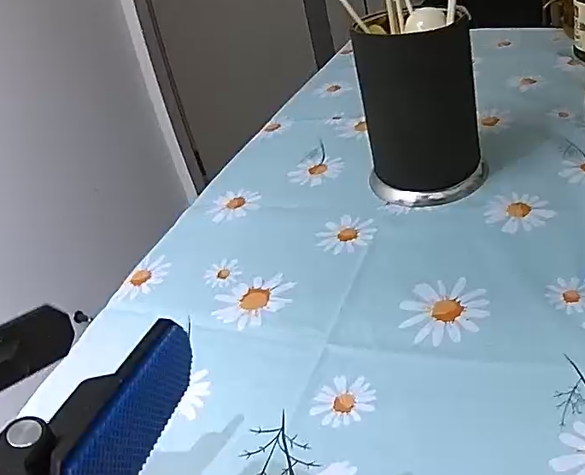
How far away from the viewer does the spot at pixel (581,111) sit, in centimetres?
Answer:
53.6
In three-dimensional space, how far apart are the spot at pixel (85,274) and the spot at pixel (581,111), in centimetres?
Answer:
164.2
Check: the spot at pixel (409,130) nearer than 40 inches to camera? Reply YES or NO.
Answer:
YES
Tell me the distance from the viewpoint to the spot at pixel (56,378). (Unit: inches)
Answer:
16.0
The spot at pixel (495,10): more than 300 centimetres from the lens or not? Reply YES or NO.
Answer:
NO
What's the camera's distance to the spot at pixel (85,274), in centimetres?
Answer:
174.9
